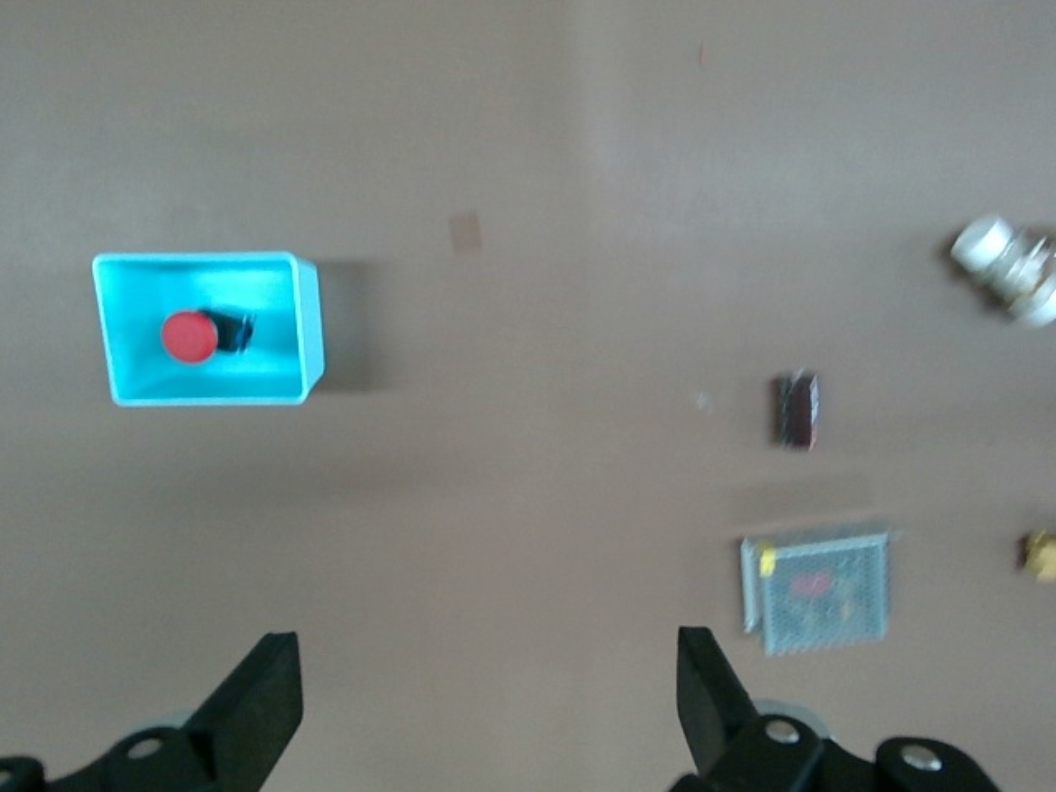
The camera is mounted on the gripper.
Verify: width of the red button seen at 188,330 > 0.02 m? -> yes
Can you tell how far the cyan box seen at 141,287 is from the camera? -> 0.493 m
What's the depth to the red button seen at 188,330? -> 0.454 m
